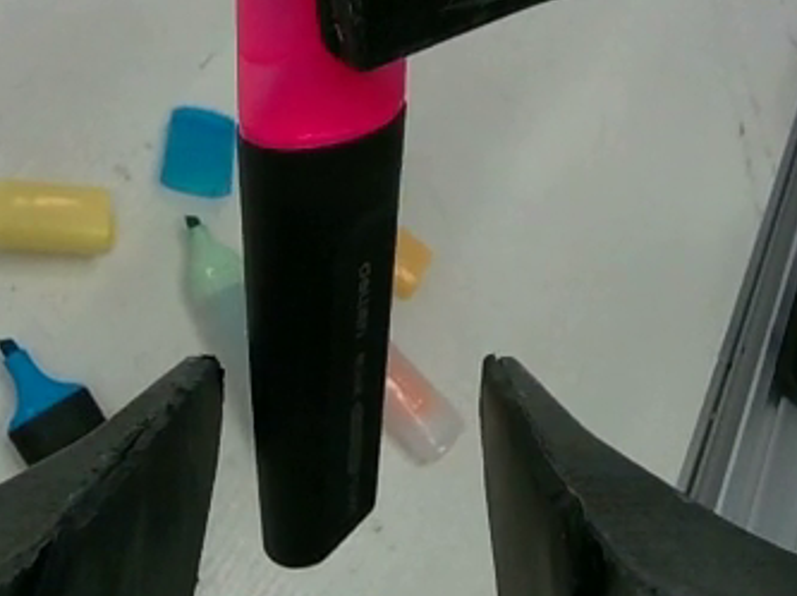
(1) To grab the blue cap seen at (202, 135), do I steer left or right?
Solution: Left.
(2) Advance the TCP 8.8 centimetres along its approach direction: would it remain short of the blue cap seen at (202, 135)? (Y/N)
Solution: Y.
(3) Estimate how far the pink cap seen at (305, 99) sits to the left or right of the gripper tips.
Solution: Left: 0.5 centimetres.
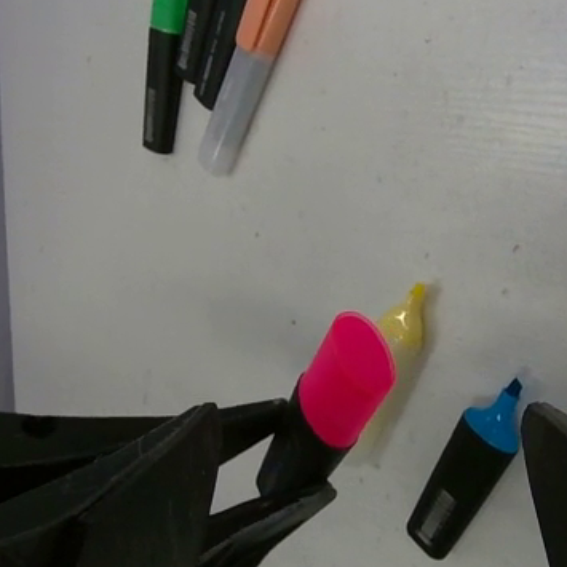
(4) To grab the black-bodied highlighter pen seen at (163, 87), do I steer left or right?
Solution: Left.
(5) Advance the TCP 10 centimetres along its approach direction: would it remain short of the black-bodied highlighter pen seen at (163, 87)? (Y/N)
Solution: Y.
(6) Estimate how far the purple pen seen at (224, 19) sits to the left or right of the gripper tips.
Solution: Left: 8.0 centimetres.
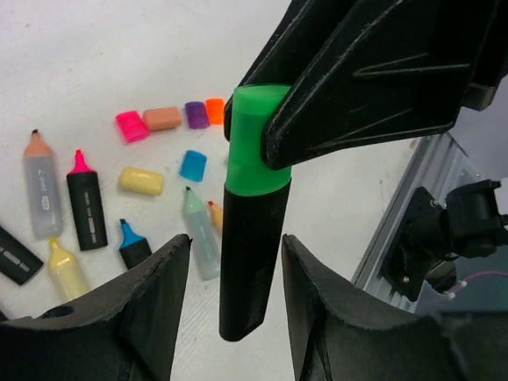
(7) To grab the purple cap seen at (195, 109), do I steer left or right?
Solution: Left.
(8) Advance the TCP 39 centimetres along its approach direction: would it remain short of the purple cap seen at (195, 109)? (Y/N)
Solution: N.
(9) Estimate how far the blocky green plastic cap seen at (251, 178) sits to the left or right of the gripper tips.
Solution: Right: 0.6 centimetres.
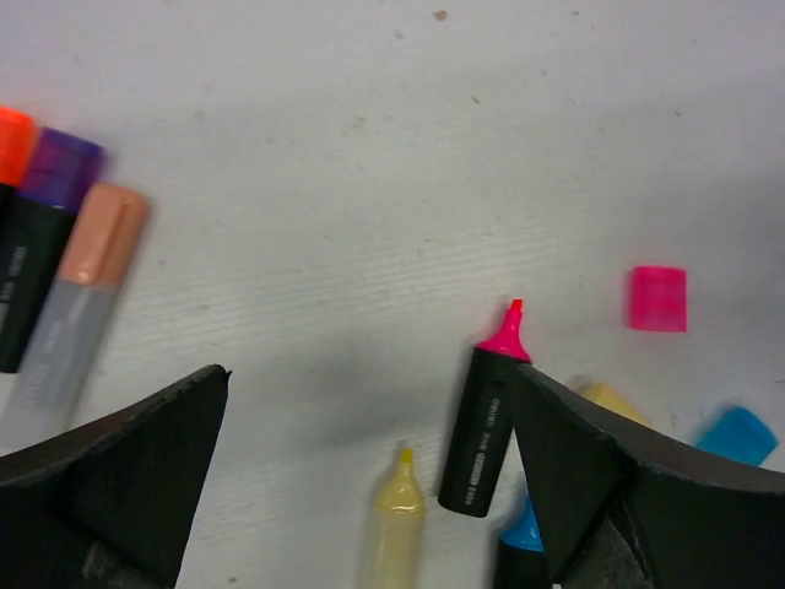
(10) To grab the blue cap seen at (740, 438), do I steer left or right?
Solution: Right.
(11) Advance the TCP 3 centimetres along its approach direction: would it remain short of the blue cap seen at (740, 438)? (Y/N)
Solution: N.
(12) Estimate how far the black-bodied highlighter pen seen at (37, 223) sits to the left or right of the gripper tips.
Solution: Left: 14.4 centimetres.
